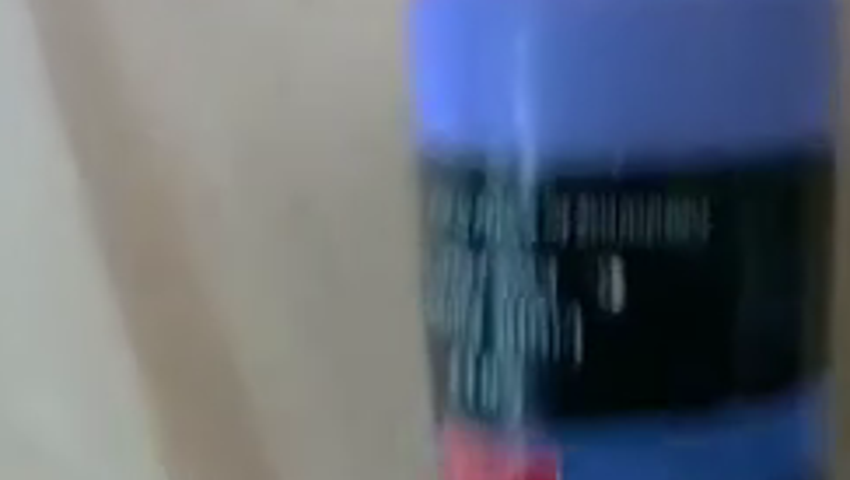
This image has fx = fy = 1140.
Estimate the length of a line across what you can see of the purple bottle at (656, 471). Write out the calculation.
Real span: about 3.1 cm
Edge pixels: (445, 471), (823, 471)
Span in the image = 823 - 445 = 378 px
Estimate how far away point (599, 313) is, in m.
0.082
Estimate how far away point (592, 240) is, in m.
0.080
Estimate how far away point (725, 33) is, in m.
0.079
